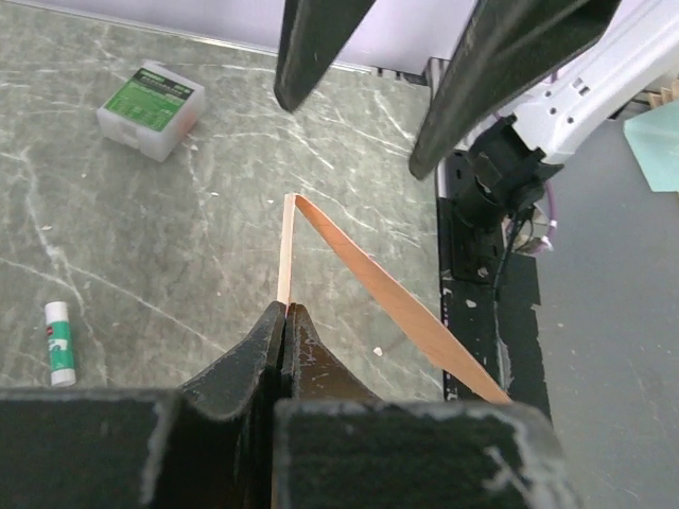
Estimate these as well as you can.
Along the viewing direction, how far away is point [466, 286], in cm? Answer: Its depth is about 55.8 centimetres.
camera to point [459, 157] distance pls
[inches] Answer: The camera is 25.3 inches from point [459, 157].
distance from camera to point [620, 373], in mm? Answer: It's roughly 548 millimetres from the lens.
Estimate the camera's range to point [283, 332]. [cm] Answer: About 11.4 centimetres from the camera.
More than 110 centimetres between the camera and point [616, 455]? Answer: No.
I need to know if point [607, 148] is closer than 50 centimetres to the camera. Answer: No.
